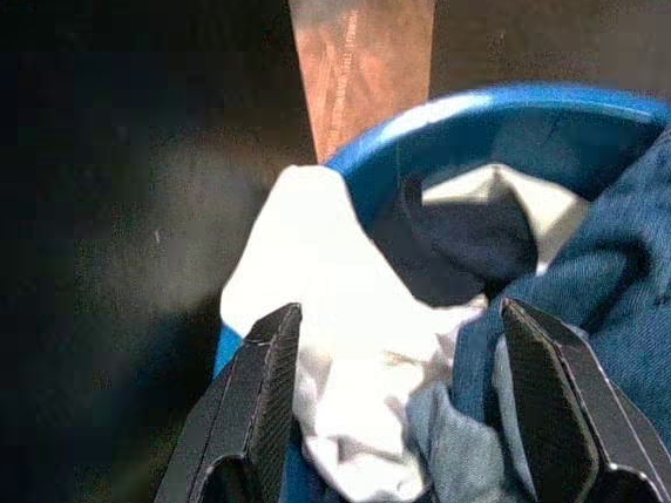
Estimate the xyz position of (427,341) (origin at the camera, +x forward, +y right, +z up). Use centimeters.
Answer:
(24.6, 4.8, -4.6)

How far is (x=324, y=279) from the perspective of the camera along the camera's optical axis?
0.755 feet

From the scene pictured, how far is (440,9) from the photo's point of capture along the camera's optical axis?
35.61 inches

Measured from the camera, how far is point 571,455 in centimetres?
7.4

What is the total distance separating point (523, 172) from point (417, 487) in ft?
0.630

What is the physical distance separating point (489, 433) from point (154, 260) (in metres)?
0.137

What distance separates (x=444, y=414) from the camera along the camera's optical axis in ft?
0.632

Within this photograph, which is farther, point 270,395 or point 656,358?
point 656,358

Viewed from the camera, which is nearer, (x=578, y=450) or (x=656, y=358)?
(x=578, y=450)

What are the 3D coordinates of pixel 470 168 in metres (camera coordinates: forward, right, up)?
(0.290, 0.083, 0.051)

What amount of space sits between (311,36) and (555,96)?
2.359 feet

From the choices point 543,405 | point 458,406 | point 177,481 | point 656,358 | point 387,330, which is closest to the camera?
point 177,481

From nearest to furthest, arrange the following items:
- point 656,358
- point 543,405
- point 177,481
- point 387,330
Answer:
point 177,481 < point 543,405 < point 656,358 < point 387,330

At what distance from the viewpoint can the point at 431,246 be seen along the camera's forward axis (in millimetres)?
279

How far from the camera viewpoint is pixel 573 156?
0.912 ft

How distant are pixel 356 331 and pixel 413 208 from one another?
0.087 meters

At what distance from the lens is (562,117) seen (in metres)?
0.262

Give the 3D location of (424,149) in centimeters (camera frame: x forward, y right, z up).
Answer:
(27.1, 5.0, 5.8)

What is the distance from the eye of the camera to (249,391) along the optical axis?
0.080 m

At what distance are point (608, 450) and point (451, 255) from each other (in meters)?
0.212

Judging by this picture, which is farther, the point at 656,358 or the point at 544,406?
the point at 656,358

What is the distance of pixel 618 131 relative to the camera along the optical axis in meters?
0.256

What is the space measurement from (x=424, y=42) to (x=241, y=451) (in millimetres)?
924
